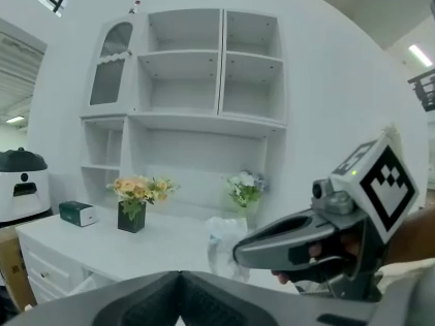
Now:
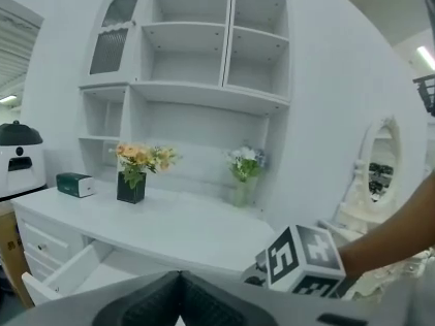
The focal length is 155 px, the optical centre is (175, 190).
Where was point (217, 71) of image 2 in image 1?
[212, 98]
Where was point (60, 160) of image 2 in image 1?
[64, 185]
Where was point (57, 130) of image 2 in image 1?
[61, 157]
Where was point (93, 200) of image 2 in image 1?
[94, 229]
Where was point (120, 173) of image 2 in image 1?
[120, 204]
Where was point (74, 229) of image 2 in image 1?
[75, 262]
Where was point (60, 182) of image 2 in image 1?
[63, 210]
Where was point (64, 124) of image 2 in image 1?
[68, 150]
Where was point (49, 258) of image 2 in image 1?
[51, 285]
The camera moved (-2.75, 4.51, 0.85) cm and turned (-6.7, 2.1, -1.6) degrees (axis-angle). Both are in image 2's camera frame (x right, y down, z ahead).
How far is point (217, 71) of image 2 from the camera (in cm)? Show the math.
Same point in image 1: (212, 98)
Lens distortion: too large to triangulate
Depth: about 73.2 cm
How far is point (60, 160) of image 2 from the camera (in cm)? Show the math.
Same point in image 1: (64, 185)
Lens distortion: too large to triangulate
Depth: about 109.2 cm
